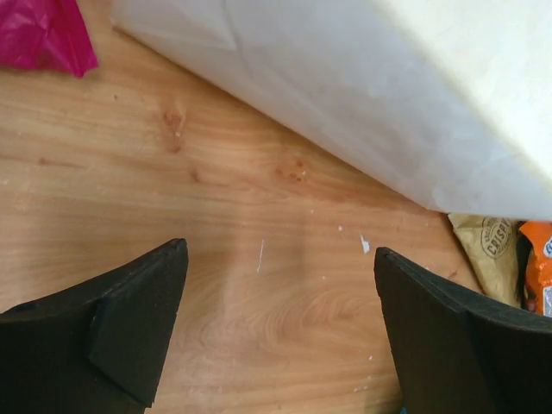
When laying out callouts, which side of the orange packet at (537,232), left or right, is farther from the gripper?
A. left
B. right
B. right
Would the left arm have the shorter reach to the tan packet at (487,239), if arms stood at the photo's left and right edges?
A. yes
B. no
B. no
